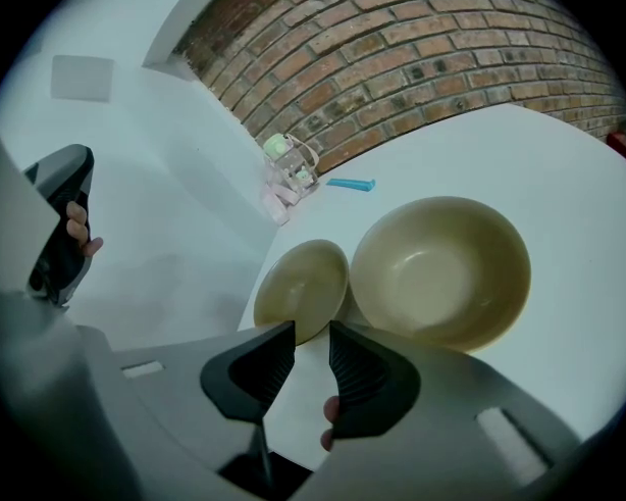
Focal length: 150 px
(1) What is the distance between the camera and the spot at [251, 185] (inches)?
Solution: 15.6 inches
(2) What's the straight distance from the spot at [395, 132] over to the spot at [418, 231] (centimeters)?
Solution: 41.5 centimeters
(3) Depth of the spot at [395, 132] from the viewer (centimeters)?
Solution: 34.0 centimeters
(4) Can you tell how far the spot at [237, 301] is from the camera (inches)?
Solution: 12.5 inches
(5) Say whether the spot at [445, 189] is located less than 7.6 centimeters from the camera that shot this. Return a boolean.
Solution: false
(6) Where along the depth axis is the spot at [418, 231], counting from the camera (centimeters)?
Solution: 11.8 centimeters
